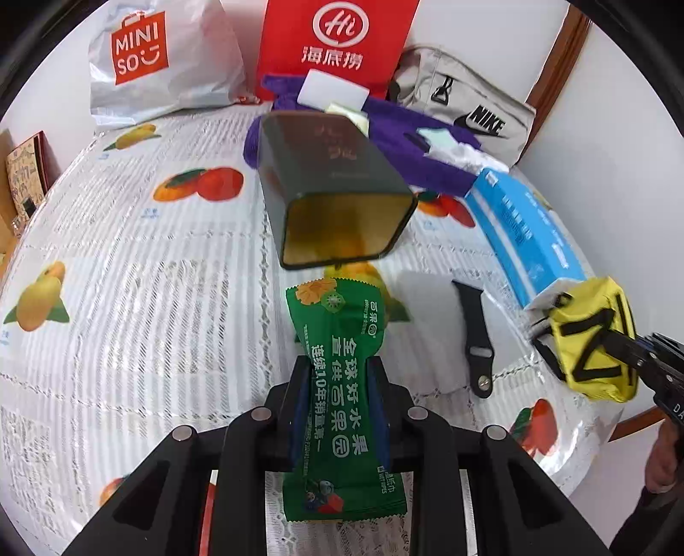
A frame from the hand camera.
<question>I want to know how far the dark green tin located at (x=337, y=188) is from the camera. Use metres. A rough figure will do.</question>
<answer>0.12</answer>
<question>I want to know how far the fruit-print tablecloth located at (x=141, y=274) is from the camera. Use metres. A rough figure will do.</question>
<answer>0.14</answer>
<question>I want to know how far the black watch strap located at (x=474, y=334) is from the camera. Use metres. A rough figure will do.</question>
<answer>0.17</answer>
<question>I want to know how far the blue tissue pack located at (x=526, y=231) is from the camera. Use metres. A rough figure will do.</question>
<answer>0.20</answer>
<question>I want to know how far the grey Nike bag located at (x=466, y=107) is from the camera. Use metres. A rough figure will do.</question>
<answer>0.35</answer>
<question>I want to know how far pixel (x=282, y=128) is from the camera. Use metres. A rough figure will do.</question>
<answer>0.15</answer>
